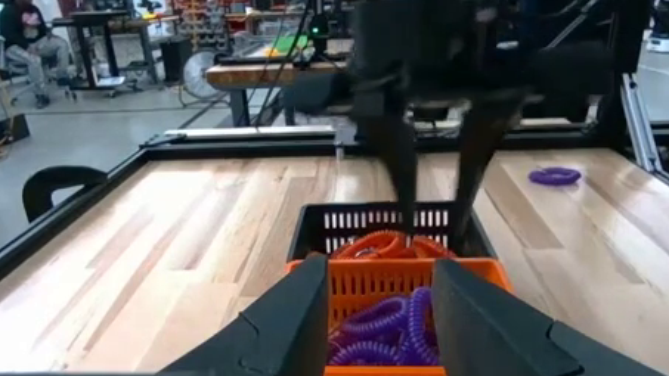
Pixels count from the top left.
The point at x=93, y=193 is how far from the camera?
26.6 inches
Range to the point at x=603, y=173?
25.9 inches
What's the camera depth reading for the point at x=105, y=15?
165.5 inches
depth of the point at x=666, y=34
149.7 inches
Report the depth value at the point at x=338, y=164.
30.0 inches
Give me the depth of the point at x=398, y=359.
11.7 inches
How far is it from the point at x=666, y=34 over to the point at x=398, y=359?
181.1 inches
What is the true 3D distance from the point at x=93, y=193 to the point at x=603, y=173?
28.2 inches
